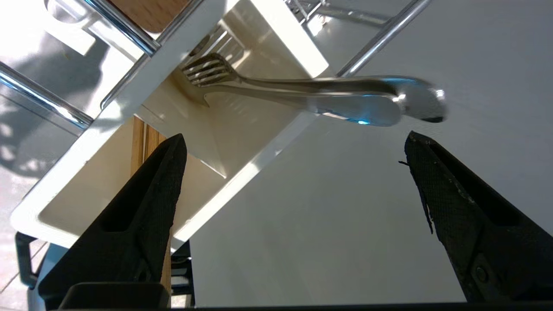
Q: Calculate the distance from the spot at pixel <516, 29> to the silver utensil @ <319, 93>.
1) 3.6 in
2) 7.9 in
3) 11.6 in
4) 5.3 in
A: 4) 5.3 in
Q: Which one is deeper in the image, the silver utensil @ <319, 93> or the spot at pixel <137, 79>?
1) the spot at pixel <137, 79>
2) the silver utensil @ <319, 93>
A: 2) the silver utensil @ <319, 93>
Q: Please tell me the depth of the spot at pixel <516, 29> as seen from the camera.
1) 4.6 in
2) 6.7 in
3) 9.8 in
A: 2) 6.7 in
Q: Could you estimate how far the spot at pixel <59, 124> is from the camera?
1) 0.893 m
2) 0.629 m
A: 2) 0.629 m
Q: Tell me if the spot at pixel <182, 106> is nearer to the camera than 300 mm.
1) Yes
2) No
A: 1) Yes
